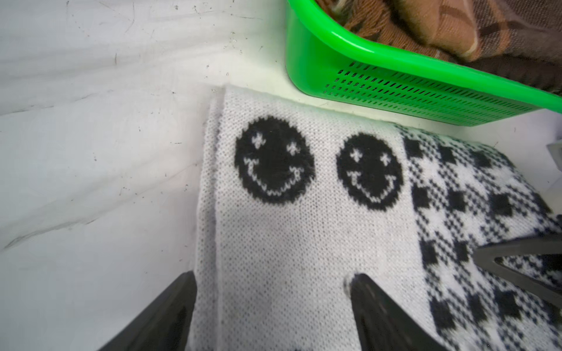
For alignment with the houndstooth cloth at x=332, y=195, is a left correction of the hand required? No.
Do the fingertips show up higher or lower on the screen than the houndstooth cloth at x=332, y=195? Lower.
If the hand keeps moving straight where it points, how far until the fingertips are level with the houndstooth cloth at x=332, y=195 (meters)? Approximately 0.067 m.
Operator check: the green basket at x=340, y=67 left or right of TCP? Right.
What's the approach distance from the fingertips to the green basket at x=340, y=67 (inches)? Approximately 5.1 in.
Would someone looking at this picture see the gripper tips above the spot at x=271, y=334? Yes.
